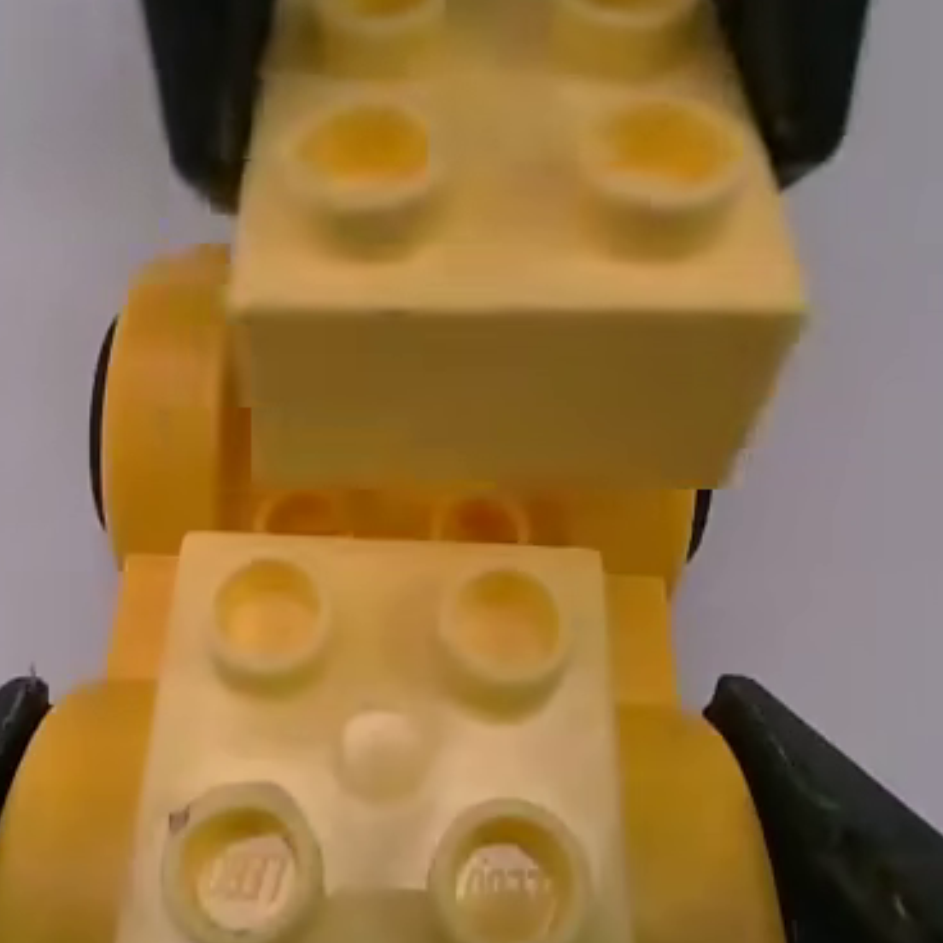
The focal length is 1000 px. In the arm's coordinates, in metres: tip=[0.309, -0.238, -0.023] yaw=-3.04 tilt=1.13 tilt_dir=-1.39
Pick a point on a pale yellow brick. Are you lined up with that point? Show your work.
Pale yellow brick: pixel (385, 636)
Going straight down, the gripper lands at: (360, 739)
Error right in the picture ≈ 0.007 m
Error up in the picture ≈ -0.003 m
Picture right, in the arm's axes = (cos(yaw), sin(yaw)) = (cos(-3.04), sin(-3.04)) = (-0.995, -0.101)
Picture up, in the arm's axes = (-sin(yaw), cos(yaw)) = (0.101, -0.995)
Move = error right · picture right + error up · picture up = 0.007 · (-0.995, -0.101) + (-0.003) · (0.101, -0.995) = (-0.007, 0.002) m
Target = tip + move = (0.309, -0.238) + (-0.007, 0.002) = (0.302, -0.236) m
Length of the move = √((-0.007)² + 0.002²) = 0.007 m
Lined up (within 0.02 m)? 0.007 < 0.02, so yes
